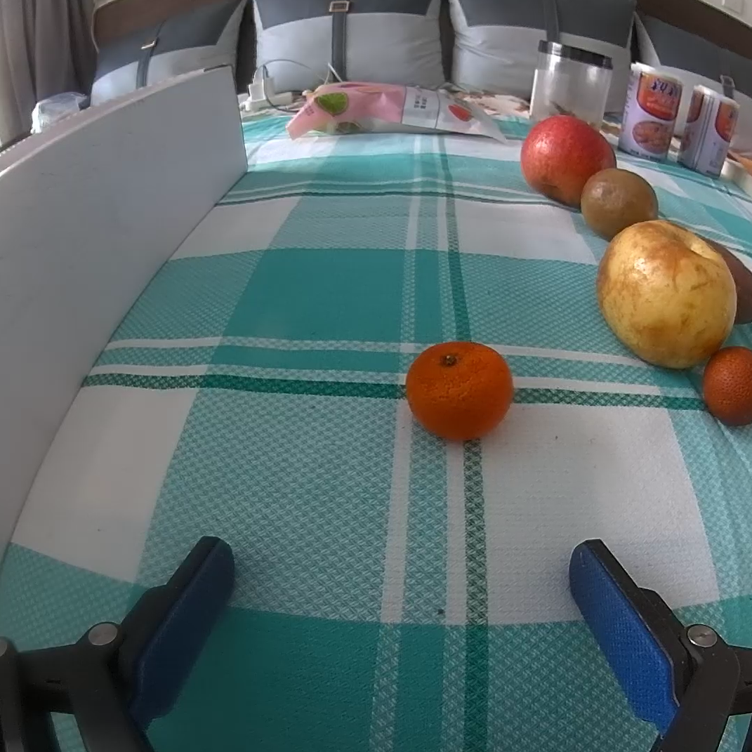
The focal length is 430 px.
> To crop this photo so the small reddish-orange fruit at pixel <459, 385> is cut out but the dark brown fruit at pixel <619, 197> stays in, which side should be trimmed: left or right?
Left.
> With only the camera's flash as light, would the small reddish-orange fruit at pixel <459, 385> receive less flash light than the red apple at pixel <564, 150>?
No.
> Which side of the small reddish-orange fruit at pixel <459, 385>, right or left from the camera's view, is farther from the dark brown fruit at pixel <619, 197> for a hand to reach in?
Left.
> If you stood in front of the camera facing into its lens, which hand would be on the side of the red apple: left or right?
Left.
